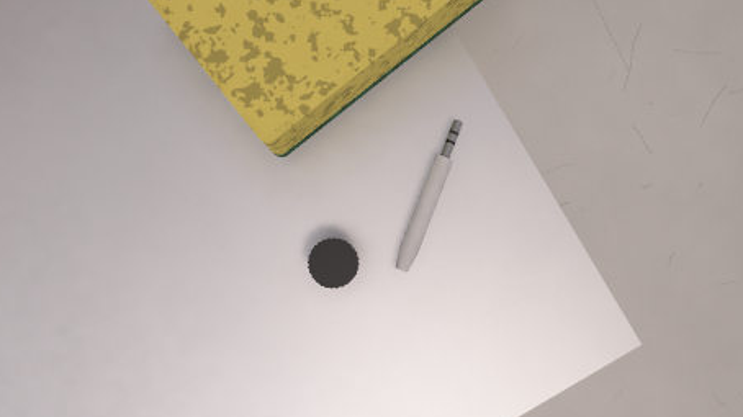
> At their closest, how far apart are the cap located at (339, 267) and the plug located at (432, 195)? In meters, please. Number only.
0.012
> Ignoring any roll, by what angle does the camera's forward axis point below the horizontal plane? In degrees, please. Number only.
86
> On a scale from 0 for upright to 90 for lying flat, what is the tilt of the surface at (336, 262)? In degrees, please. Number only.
90
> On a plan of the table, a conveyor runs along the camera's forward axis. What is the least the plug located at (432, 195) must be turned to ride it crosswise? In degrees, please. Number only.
69
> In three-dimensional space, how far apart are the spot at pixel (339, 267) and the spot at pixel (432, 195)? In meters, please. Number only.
0.041
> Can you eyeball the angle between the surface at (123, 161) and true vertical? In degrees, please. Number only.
90
